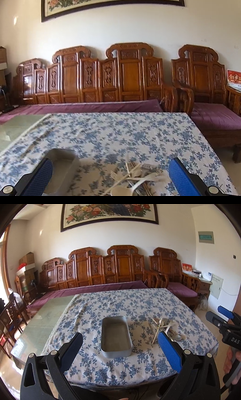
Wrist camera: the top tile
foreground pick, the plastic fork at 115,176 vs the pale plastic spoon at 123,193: The pale plastic spoon
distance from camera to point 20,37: 1.66 meters
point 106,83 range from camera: 1.59 meters
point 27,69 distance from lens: 1.73 meters
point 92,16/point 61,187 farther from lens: Point 92,16
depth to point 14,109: 1.60 meters
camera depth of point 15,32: 1.65 meters
